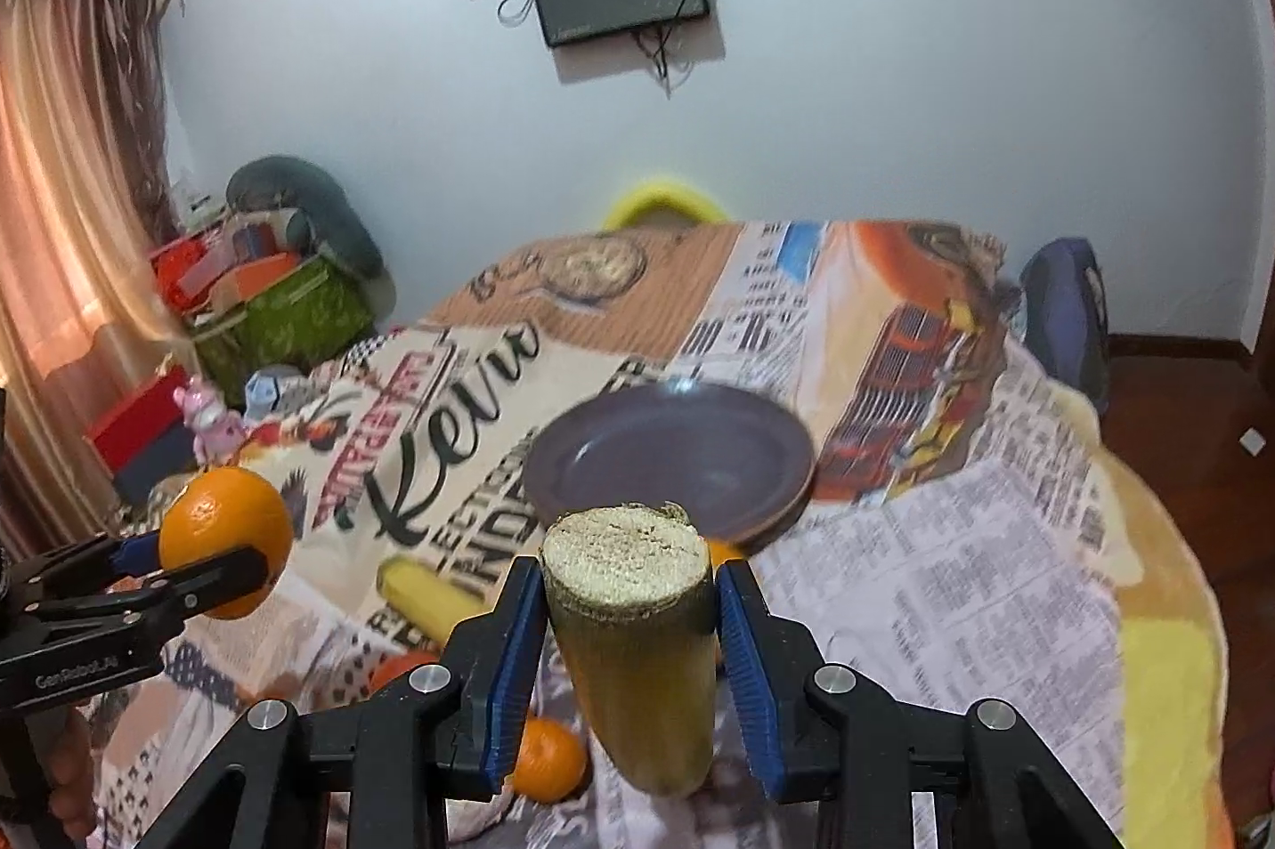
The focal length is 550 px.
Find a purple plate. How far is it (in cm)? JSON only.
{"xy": [723, 452], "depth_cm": 37.5}
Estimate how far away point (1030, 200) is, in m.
1.040
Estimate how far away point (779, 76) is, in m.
1.046
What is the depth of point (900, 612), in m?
0.247
